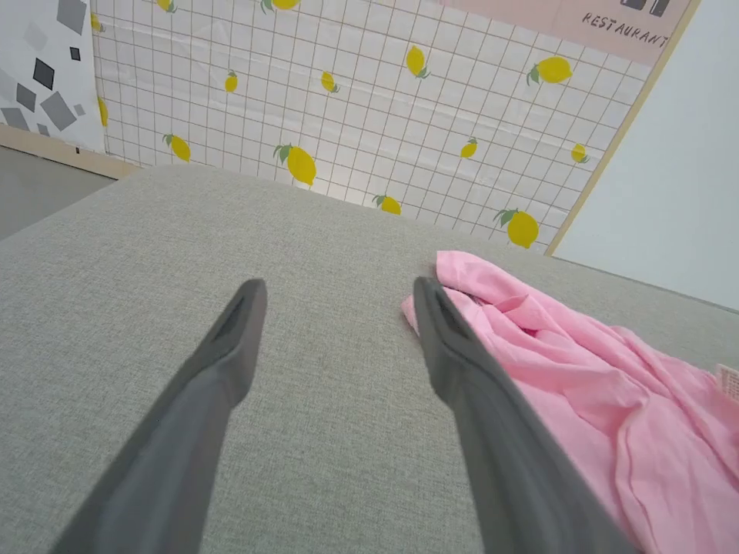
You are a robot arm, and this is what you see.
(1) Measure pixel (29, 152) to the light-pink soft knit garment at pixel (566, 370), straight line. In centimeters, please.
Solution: 144.9 centimeters
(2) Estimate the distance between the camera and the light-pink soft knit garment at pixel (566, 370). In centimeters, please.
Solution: 26.5 centimeters
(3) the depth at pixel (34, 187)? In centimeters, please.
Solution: 90.9 centimeters
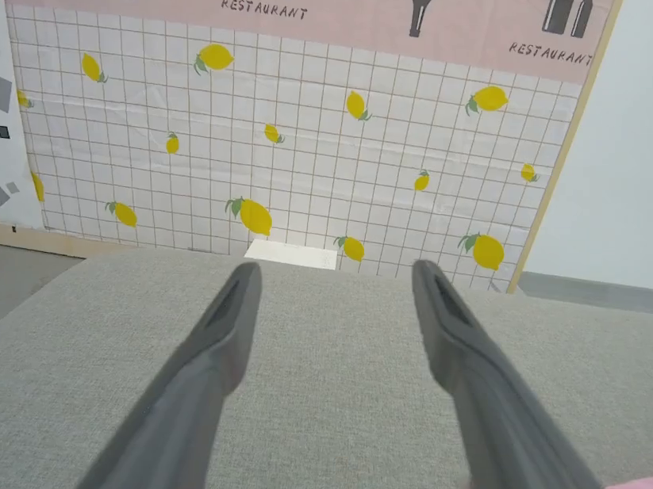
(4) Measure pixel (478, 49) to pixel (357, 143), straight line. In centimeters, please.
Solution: 30.6 centimeters
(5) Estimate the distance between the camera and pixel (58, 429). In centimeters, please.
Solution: 24.4 centimeters
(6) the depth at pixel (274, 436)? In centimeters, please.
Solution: 25.2 centimeters
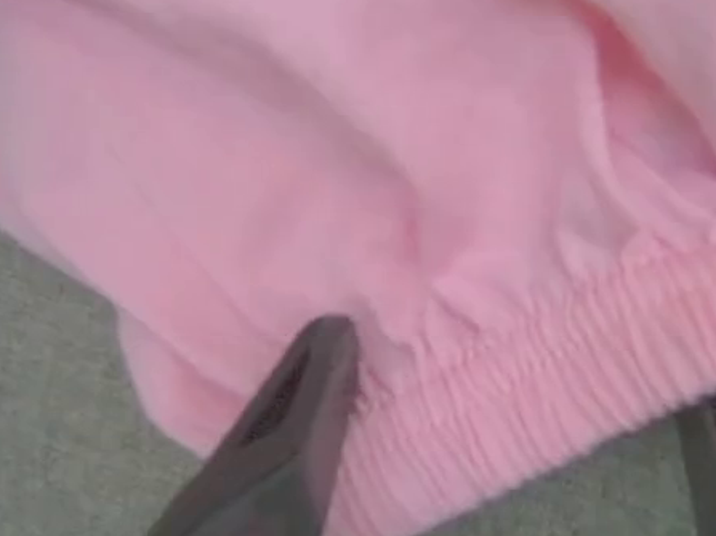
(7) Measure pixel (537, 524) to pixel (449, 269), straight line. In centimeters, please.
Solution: 3.5 centimeters
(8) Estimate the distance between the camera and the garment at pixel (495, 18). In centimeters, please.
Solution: 9.7 centimeters
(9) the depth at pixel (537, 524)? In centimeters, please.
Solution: 10.0 centimeters
